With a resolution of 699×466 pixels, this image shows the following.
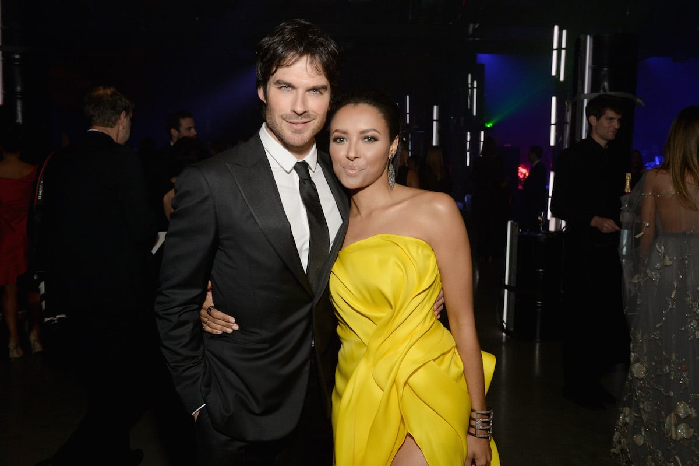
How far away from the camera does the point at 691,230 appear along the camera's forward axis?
9.21 feet

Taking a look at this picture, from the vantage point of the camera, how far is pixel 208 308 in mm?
1729

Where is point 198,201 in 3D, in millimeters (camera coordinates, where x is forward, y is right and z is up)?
(1595, -412, 86)

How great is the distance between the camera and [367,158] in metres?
1.83

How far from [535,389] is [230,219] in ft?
9.85

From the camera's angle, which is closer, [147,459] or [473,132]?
[147,459]

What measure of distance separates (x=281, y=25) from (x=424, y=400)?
46.8 inches

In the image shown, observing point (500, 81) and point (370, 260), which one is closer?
point (370, 260)

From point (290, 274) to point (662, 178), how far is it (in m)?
2.18

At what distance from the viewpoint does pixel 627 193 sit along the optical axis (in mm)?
3699

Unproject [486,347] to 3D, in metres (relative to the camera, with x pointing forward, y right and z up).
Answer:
(4.74, 1.11, -0.93)

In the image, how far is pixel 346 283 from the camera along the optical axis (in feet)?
5.88

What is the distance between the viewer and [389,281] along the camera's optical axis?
5.73 feet

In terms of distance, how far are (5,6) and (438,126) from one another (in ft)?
34.4

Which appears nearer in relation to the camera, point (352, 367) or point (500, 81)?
point (352, 367)

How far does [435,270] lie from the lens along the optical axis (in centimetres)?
179

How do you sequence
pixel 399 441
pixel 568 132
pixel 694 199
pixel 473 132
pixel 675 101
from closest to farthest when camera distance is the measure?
pixel 399 441
pixel 694 199
pixel 568 132
pixel 473 132
pixel 675 101

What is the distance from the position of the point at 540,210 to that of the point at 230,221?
8193 millimetres

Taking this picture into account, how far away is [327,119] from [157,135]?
16.6m

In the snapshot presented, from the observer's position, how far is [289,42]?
1.75 metres

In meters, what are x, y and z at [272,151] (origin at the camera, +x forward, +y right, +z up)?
(1.77, -0.23, 0.25)

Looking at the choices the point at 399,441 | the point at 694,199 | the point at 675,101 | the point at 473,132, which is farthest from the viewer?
the point at 675,101

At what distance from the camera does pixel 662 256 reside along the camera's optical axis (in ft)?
9.49
